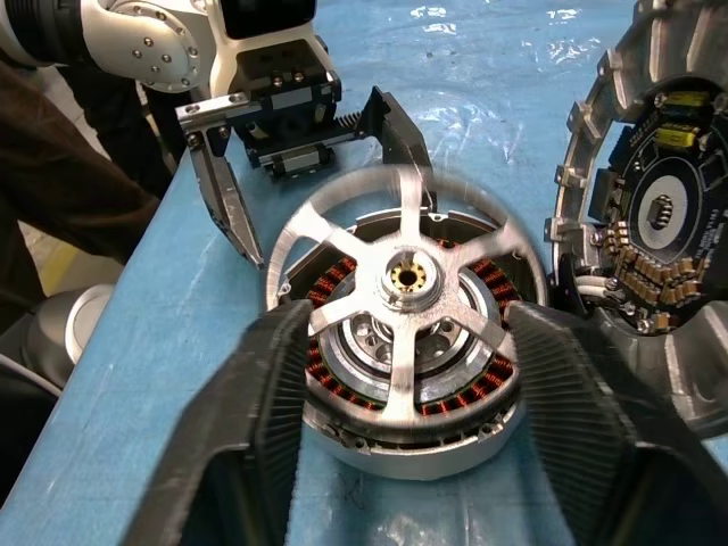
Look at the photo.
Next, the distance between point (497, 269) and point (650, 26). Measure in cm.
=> 7.2 centimeters
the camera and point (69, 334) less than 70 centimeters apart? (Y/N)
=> Y
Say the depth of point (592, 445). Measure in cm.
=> 6.7 centimeters
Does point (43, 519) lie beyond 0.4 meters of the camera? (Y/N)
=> N
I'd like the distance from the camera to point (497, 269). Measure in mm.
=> 143 millimeters
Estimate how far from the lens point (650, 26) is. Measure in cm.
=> 9.9 centimeters
